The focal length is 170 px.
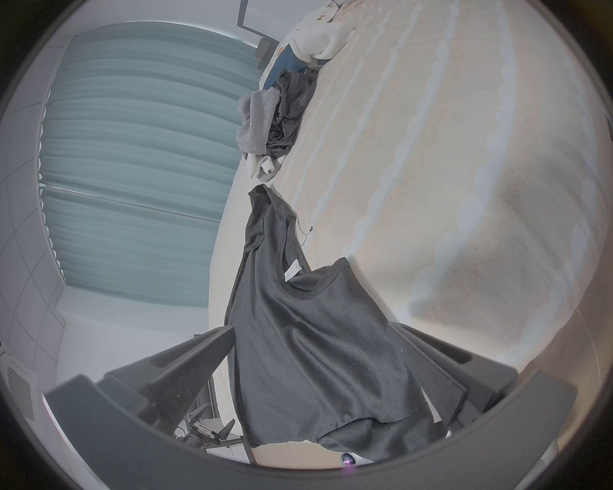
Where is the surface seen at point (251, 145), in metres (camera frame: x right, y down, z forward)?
(-0.111, -0.202, 0.297)

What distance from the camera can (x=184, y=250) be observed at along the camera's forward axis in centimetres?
170.7

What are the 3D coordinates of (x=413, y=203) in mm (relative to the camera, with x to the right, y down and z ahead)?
(85, -34, 115)

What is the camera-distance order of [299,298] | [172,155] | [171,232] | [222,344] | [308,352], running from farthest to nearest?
1. [171,232]
2. [172,155]
3. [299,298]
4. [308,352]
5. [222,344]

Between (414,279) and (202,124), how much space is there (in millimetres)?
1730

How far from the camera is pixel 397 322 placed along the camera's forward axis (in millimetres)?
111

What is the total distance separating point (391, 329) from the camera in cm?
8.6

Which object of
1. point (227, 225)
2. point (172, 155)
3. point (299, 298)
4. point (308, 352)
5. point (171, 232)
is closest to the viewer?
point (308, 352)

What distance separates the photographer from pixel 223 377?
54.6 cm

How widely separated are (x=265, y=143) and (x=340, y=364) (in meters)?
0.385

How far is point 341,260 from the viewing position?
0.526ft

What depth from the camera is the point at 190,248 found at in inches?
67.81

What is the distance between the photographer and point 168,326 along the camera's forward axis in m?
1.833

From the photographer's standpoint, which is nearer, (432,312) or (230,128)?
(432,312)

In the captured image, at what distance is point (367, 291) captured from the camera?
0.139m

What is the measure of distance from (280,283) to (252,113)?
0.339m

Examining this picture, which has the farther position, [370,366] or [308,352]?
[308,352]

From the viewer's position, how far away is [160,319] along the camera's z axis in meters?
1.824

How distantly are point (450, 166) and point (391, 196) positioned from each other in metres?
0.054

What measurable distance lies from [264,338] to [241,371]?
0.219 metres

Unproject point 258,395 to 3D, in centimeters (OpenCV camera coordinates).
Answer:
(-10.1, 31.5, 26.7)

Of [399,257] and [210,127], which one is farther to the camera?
[210,127]

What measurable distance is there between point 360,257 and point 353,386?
11.7 centimetres
